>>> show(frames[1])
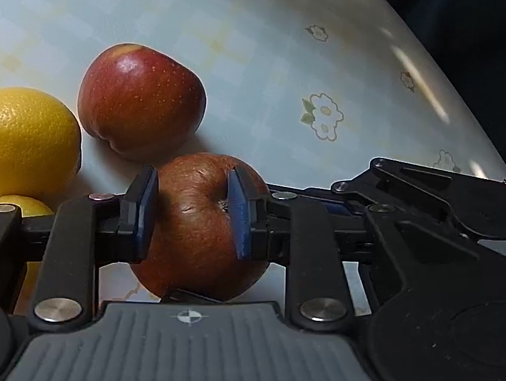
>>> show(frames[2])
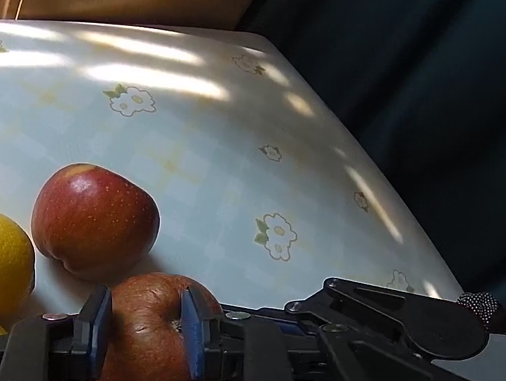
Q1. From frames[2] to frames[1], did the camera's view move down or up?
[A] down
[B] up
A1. [A]

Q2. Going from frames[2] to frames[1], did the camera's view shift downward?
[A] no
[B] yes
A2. [B]

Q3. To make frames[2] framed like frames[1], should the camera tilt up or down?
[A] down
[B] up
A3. [A]

